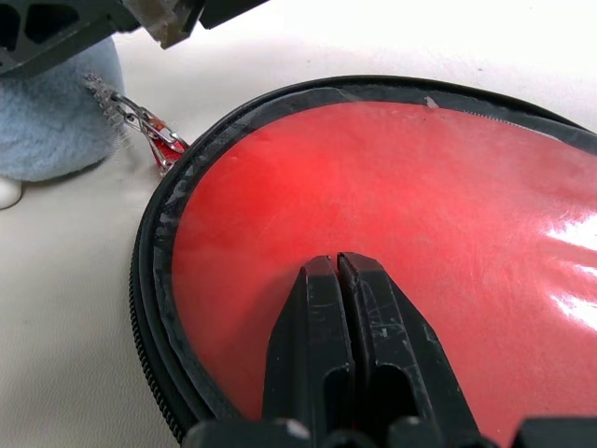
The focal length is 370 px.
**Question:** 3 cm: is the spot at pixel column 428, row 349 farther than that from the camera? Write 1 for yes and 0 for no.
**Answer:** 1

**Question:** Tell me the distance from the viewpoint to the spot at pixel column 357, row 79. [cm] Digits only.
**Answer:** 17.1

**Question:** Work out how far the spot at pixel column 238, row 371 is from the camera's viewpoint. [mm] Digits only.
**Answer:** 90

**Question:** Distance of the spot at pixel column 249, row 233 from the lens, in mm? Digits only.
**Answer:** 119

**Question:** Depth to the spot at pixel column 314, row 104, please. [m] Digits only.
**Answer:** 0.161

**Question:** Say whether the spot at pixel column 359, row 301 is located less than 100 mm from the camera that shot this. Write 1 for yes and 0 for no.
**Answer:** 1

